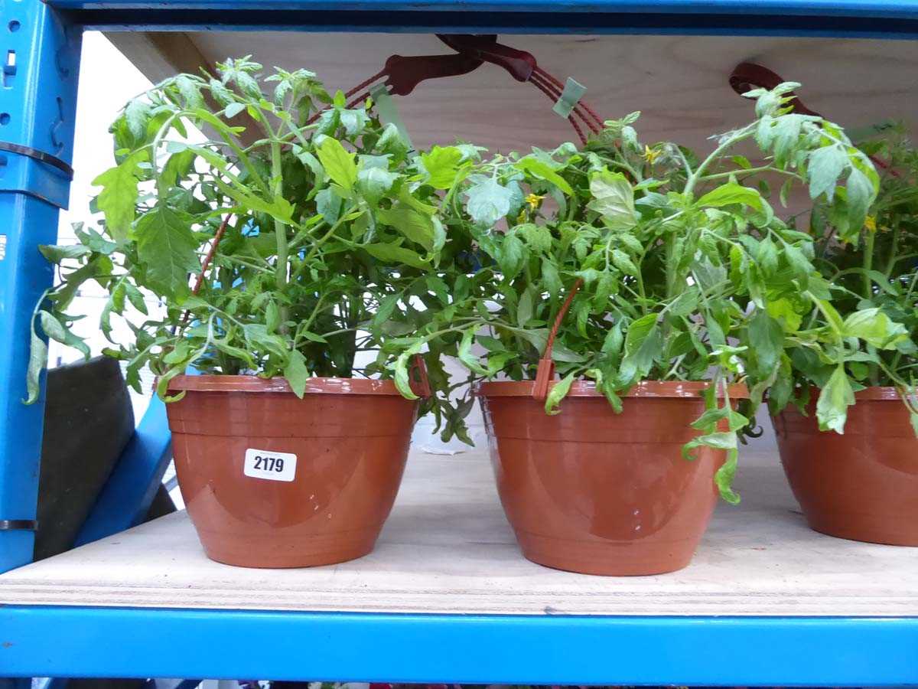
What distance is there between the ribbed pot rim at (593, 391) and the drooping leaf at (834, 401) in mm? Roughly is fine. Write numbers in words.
two hundred twenty-two millimetres
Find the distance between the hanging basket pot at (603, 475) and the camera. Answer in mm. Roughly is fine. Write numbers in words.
seven hundred sixty-two millimetres
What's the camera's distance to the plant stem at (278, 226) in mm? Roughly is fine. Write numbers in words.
eight hundred three millimetres
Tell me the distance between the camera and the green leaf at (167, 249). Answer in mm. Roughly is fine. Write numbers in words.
seven hundred twenty-two millimetres
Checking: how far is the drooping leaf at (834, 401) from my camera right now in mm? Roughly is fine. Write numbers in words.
seven hundred forty-four millimetres
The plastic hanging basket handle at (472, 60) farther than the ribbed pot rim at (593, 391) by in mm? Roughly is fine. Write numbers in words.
one hundred eighty-two millimetres
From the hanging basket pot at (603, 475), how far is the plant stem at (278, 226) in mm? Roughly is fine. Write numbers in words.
four hundred one millimetres
